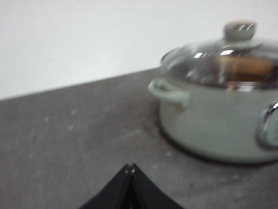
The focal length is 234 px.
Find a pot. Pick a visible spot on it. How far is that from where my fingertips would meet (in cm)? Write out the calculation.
Where the fingertips would meet: pixel (129, 171), depth ≈ 13.3 cm
Pot: pixel (219, 125), depth ≈ 32.0 cm
Forward = object depth − fingertip depth = 32.0 − 13.3 = 18.7 cm
Right of the fingertips ≈ 12.2 cm
Down from the fingertips ≈ -2.6 cm
Total distance = √(forward² + right² + down²) = √(18.7² + 12.2² + (-2.6)²) = 22.5 cm
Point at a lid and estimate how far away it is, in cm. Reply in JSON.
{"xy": [229, 54], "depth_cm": 36.6}
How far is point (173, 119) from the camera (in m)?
0.376
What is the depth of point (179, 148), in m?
0.414
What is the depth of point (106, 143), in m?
0.448
